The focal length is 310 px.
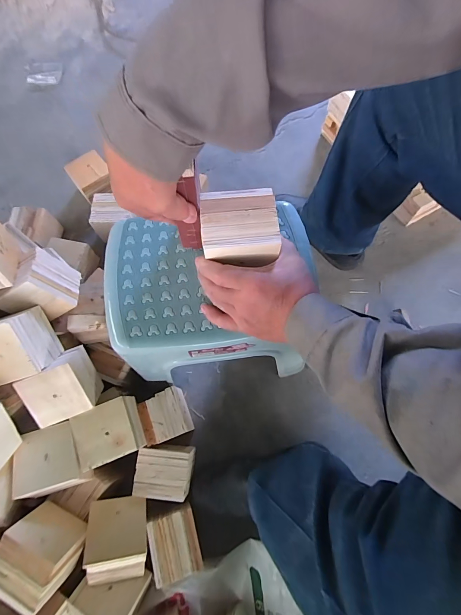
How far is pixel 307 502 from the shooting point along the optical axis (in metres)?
0.408

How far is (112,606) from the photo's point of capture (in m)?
0.516

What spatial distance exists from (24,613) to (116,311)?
47.1 cm

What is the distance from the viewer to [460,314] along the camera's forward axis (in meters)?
0.716

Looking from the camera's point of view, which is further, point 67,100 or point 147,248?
point 67,100

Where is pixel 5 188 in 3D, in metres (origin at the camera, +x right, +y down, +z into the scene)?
(-0.606, -0.319, 0.838)

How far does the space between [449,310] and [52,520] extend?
89.7cm

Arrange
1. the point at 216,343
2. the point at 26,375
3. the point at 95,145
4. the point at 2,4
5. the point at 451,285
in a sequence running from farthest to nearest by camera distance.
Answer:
the point at 2,4 → the point at 95,145 → the point at 451,285 → the point at 26,375 → the point at 216,343

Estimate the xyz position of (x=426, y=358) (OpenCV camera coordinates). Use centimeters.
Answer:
(16.3, 4.3, 25.9)

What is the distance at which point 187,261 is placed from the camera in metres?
0.456

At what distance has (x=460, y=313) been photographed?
718mm

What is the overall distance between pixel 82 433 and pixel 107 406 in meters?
0.058

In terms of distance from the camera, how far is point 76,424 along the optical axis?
20.71 inches

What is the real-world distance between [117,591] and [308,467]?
0.397m

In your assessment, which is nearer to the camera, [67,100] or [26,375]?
[26,375]

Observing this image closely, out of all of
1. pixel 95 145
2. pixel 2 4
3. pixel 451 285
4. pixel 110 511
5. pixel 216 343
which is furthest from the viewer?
pixel 2 4

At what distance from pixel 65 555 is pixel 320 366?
0.502 meters

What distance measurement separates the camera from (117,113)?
25.1cm

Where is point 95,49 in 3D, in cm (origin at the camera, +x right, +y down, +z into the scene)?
(-46.9, -89.7, 108.2)

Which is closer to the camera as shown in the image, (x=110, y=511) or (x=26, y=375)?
(x=26, y=375)

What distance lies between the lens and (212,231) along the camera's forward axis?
0.363 m

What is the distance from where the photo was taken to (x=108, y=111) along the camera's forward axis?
0.258 metres

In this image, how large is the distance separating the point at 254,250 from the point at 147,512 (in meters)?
0.504
